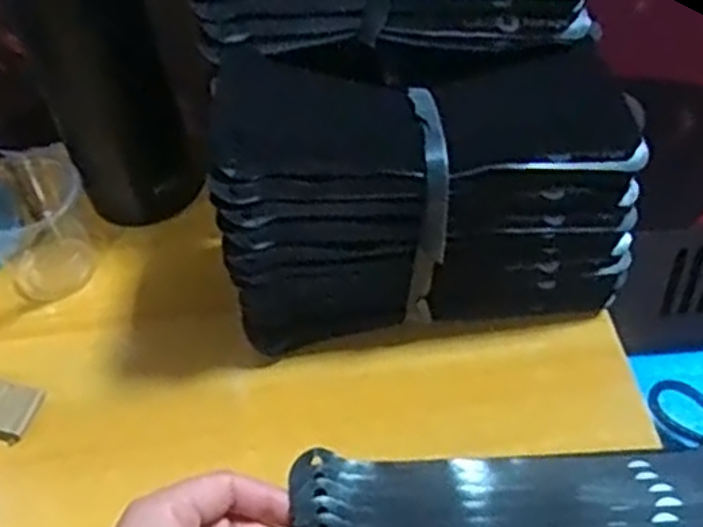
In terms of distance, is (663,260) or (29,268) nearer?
(29,268)

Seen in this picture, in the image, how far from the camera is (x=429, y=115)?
42.8 cm

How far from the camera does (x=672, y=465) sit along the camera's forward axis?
0.380 metres

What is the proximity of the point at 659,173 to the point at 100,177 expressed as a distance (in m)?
0.458

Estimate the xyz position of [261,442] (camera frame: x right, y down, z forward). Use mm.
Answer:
(-46, 91, 435)

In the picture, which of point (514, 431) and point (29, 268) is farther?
point (29, 268)

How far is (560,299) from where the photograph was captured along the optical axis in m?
0.470

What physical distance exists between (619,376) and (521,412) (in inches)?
2.34

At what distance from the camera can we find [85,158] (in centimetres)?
54.0

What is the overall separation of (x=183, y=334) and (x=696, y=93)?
45.7cm

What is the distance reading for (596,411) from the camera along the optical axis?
433mm

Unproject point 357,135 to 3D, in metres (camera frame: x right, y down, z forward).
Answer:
(0.003, -0.064, 0.425)

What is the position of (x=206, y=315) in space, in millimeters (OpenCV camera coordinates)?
(-83, 30, 493)

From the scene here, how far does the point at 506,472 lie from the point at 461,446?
45mm

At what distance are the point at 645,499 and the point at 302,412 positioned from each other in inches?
6.87

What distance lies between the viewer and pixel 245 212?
40.3 cm

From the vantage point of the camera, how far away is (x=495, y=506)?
1.225ft

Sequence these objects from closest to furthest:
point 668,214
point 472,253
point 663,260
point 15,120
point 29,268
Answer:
1. point 472,253
2. point 29,268
3. point 15,120
4. point 668,214
5. point 663,260

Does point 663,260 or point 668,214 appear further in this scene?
point 663,260

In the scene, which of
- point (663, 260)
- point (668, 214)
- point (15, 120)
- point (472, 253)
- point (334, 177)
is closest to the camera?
point (334, 177)

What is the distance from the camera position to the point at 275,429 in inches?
17.33

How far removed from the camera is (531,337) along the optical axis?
1.520 ft
